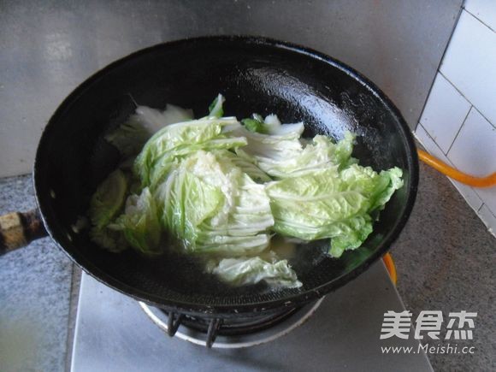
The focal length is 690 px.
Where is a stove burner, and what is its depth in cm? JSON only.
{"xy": [230, 327], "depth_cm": 63.1}
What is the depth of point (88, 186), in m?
0.64
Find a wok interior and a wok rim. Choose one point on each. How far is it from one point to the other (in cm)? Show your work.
Wok interior: pixel (194, 91), depth ≈ 70.7 cm
Wok rim: pixel (251, 305), depth ≈ 52.9 cm
Difference across the image ≈ 19.8 cm
Depth difference = 70.7 - 52.9 = 17.8 cm
Total distance = √(difference across the image² + depth difference²) = √(19.8² + 17.8²) = 26.6 cm
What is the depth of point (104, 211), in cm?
62.2
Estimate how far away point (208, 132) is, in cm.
63.6
